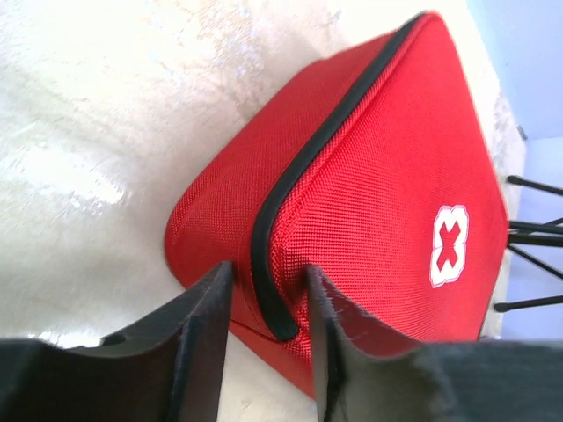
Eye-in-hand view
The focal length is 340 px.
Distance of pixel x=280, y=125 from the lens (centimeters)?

19.4 cm

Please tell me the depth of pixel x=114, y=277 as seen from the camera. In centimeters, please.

17.9 cm

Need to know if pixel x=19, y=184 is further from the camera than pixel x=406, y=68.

no

